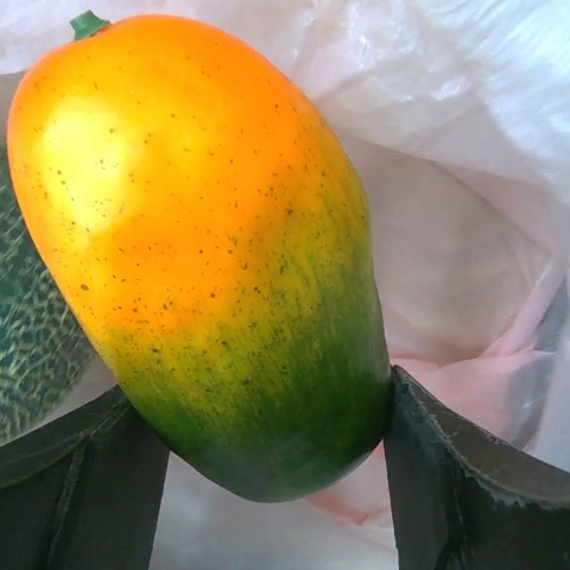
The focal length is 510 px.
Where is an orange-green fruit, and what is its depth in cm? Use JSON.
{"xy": [200, 238], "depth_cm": 8.2}
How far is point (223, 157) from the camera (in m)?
0.08
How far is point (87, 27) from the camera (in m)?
0.09
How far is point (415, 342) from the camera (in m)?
0.21
